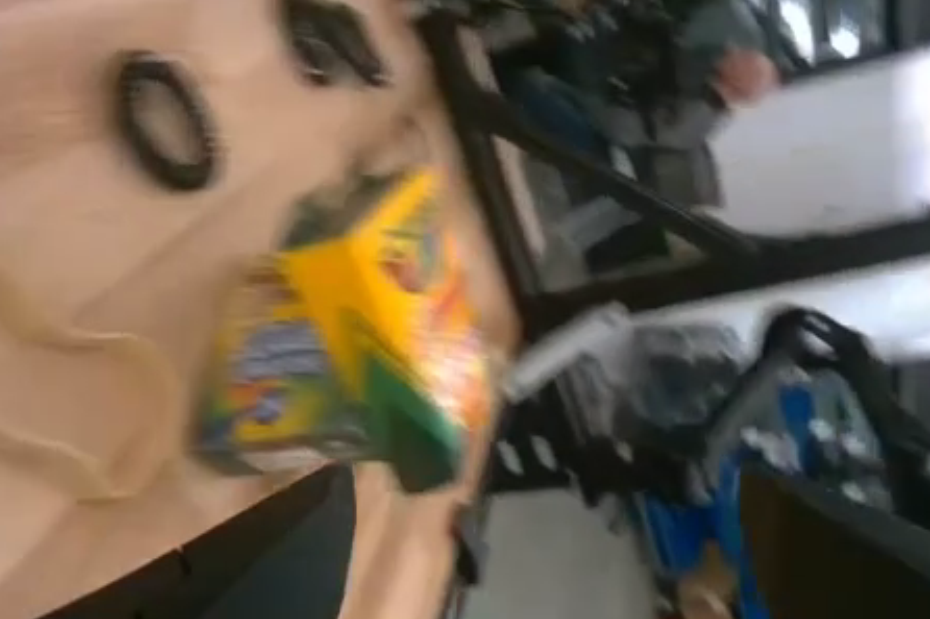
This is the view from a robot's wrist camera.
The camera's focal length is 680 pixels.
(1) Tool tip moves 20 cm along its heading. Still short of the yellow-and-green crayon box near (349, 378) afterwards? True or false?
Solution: False
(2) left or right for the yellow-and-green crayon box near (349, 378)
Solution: Relative to the end effector, the yellow-and-green crayon box near (349, 378) falls on the left.
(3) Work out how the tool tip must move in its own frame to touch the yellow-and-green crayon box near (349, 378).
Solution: The fingertips will meet the yellow-and-green crayon box near (349, 378) after a gripper-frame move of 5.9 cm left, 2.3 cm down and 11.4 cm forward.
